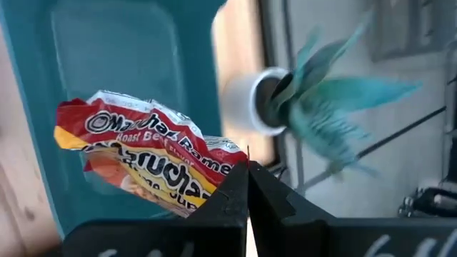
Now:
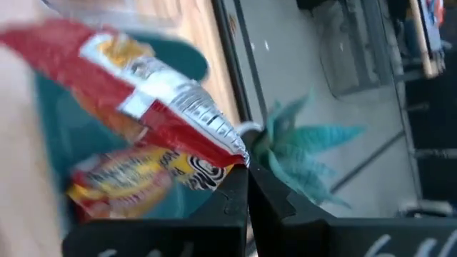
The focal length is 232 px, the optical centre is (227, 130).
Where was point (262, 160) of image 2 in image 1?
[282, 112]
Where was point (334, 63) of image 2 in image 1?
[380, 20]
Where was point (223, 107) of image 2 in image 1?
[245, 50]
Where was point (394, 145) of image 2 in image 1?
[427, 122]
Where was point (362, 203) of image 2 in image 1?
[380, 176]
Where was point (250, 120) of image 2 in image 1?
[275, 69]
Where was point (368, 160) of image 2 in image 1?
[396, 134]
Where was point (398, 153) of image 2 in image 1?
[431, 130]
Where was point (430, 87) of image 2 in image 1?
out of view
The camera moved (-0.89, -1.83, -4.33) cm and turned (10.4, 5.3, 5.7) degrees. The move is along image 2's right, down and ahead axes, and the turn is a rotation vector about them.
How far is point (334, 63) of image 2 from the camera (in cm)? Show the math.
Same point in image 1: (380, 20)
Lens distortion: small
Without the rotation = (380, 20) rotated by (-10.4, -5.3, -5.7) degrees = (334, 60)
Disparity in y = 60 - 63 = -3 px, too small to triangulate
Estimated depth ≈ 255.8 cm
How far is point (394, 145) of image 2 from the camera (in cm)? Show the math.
Same point in image 1: (427, 122)
Lens distortion: small
Without the rotation = (427, 122) rotated by (-10.4, -5.3, -5.7) degrees = (393, 146)
Disparity in x = 393 - 394 = -1 px, too small to triangulate
Estimated depth ≈ 366.0 cm
